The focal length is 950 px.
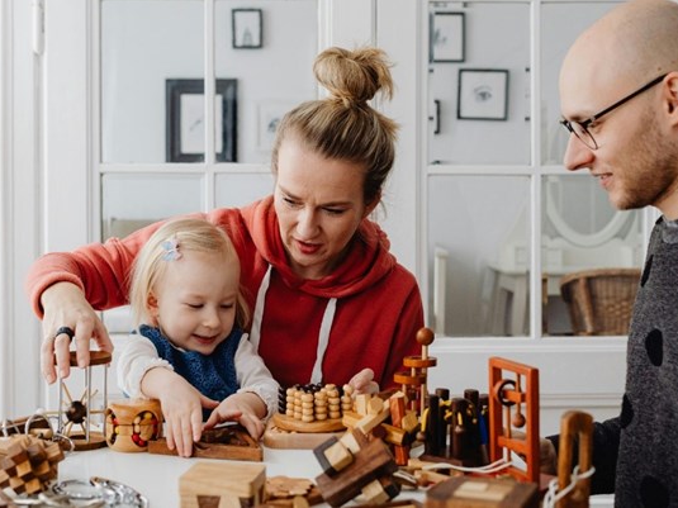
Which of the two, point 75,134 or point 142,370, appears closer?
point 142,370

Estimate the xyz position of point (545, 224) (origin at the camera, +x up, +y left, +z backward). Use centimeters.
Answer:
(9, -63, -292)

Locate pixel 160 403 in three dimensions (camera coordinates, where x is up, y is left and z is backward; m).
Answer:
(-0.21, 0.26, -1.35)

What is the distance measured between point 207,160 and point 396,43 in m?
0.66

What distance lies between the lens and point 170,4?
9.20 ft

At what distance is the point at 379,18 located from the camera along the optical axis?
283cm

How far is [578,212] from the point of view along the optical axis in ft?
9.59

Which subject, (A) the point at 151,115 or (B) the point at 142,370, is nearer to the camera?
(B) the point at 142,370

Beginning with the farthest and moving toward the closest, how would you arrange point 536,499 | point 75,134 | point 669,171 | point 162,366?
point 75,134 → point 162,366 → point 669,171 → point 536,499

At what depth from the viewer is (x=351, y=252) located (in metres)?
1.92

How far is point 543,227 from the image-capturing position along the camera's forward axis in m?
2.91

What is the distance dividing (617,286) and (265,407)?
171 centimetres

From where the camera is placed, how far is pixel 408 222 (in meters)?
2.82

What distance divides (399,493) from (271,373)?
0.78 meters

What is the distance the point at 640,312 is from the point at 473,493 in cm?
57

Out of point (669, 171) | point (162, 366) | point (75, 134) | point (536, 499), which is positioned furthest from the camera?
point (75, 134)

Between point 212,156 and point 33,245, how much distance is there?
1.92 feet

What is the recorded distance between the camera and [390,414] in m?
1.26

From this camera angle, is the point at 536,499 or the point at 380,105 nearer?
the point at 536,499

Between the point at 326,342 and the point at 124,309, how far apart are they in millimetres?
1138

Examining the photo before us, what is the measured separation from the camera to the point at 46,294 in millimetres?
1535

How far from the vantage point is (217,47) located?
2.84 m

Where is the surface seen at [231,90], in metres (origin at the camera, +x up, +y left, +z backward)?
(0.49, 0.32, -2.84)
